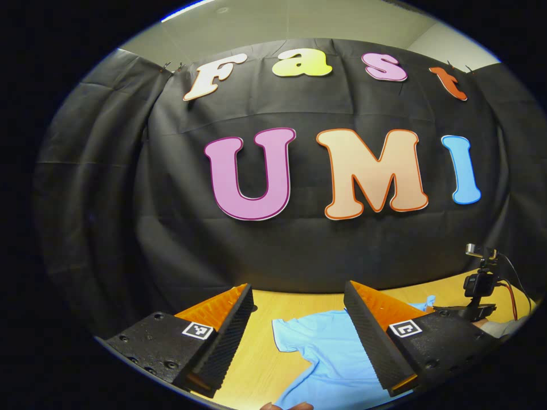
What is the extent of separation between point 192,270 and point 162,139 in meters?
0.626

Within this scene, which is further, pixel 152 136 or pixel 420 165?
pixel 152 136

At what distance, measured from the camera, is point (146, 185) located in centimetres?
65.3

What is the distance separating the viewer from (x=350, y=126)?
46.7cm

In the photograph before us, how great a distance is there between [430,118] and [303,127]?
1.517 feet

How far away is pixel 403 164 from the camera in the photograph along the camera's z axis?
1.354 ft

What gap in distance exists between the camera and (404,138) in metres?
0.413

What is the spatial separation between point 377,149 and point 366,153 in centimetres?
4.3

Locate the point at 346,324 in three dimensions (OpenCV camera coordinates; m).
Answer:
(0.179, 0.363, 0.353)

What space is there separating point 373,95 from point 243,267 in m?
0.846

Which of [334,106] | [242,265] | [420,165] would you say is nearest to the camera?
[420,165]

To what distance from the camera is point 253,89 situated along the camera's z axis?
1.807ft

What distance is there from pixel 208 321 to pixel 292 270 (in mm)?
524

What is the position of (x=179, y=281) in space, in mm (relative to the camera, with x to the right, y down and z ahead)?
(-431, 380, 670)

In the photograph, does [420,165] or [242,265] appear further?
[242,265]

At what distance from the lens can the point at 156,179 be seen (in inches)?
25.23

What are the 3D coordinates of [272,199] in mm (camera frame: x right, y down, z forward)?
(-4, -18, 523)

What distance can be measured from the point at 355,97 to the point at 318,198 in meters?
0.419

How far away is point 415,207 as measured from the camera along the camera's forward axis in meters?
0.406

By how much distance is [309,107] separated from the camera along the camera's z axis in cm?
49.9

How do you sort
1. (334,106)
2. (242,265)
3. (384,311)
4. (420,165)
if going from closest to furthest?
(384,311) < (420,165) < (334,106) < (242,265)

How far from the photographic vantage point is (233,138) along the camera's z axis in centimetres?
54.5

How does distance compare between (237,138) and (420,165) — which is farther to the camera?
(237,138)
